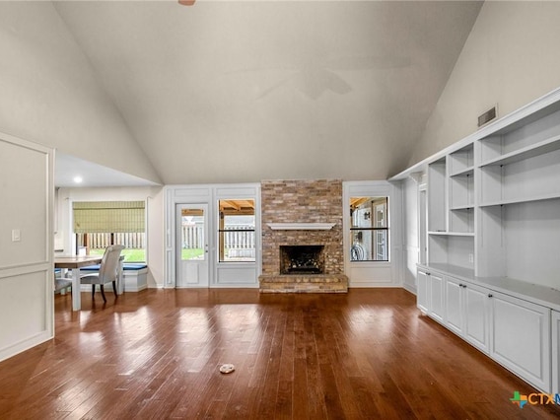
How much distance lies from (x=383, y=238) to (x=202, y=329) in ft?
14.6

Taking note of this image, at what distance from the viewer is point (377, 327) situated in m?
4.00

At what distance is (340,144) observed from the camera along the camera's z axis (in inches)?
227

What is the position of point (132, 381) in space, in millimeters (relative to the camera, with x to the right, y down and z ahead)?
(-1303, 1510, 2636)

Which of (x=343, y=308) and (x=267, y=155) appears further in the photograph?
(x=267, y=155)

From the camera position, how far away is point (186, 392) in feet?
8.01

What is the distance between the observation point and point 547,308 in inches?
91.9

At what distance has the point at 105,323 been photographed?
427 cm

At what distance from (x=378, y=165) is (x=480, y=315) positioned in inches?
149

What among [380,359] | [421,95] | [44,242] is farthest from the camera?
[421,95]

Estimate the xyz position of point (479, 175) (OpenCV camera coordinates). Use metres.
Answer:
(2.30, -0.39, 3.45)

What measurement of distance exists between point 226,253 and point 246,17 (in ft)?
15.5

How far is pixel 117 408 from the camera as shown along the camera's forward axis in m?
2.24

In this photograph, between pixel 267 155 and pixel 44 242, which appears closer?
pixel 44 242

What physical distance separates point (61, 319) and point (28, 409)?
2.64 meters

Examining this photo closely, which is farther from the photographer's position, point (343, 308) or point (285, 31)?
point (343, 308)

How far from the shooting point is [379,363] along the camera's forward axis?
2965mm

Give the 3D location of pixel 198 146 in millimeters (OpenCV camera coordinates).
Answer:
(-1590, -1241, 5826)

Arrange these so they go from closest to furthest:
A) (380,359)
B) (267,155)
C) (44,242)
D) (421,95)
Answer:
(380,359), (44,242), (421,95), (267,155)

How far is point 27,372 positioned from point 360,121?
18.0 ft

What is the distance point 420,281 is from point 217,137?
428cm

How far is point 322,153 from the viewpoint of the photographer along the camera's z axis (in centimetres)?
599

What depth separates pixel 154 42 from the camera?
13.4ft
